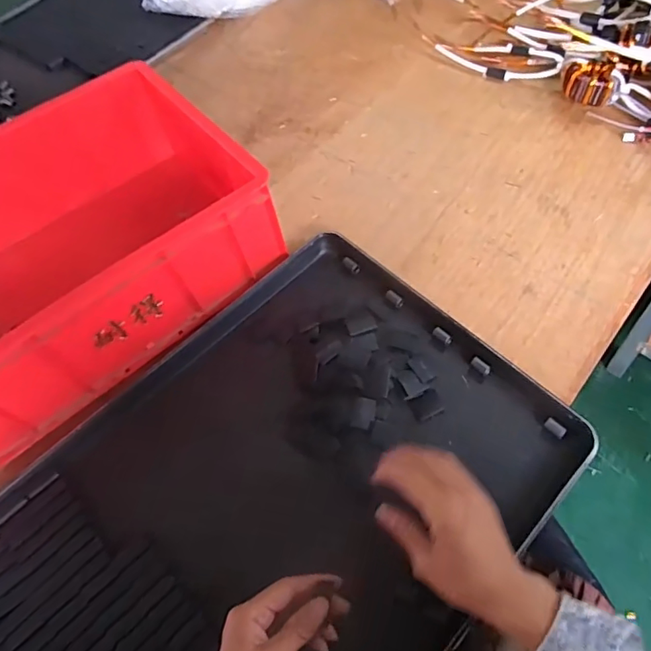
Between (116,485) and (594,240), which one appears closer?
(116,485)

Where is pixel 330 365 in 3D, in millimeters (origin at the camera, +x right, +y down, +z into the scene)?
(9, 41, 570)

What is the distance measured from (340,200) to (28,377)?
41.3 cm

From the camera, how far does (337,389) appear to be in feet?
1.838

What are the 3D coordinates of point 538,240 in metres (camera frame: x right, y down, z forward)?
(0.271, -0.109, 0.627)

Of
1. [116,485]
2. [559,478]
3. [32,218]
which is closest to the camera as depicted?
[559,478]

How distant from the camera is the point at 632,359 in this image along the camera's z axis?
1186mm

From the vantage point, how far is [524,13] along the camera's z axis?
0.761 m

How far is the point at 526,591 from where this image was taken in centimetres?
38.6

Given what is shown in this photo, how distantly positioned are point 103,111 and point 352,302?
1.379ft

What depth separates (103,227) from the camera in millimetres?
779

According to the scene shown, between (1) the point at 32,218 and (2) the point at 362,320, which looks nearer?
(2) the point at 362,320

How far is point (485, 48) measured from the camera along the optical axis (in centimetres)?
79.7

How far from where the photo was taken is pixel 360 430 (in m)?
0.540

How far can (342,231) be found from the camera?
2.252ft

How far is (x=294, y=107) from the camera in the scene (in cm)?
82.1

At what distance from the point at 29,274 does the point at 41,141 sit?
177 mm

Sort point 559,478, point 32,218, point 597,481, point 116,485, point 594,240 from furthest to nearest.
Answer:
1. point 597,481
2. point 32,218
3. point 594,240
4. point 116,485
5. point 559,478

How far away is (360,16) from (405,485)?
84.9cm

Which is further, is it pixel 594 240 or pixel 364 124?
pixel 364 124

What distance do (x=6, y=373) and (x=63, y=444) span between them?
0.104m

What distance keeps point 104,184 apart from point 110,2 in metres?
0.502

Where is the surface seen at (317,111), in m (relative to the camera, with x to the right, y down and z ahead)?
(-0.009, -0.339, 0.807)
